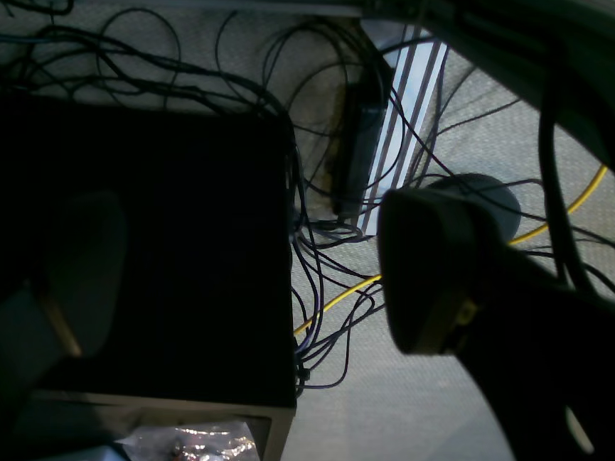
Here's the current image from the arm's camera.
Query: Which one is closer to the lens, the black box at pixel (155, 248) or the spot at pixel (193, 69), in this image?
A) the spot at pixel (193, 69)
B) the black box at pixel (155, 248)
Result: B)
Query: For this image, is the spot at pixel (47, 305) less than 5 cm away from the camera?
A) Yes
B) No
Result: B)
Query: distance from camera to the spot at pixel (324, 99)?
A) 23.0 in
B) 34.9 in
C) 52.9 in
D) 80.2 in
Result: A)
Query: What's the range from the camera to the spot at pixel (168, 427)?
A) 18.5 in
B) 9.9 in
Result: B)
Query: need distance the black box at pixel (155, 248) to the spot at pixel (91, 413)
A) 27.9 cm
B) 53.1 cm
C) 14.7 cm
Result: C)
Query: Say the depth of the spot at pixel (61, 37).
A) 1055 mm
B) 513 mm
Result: B)
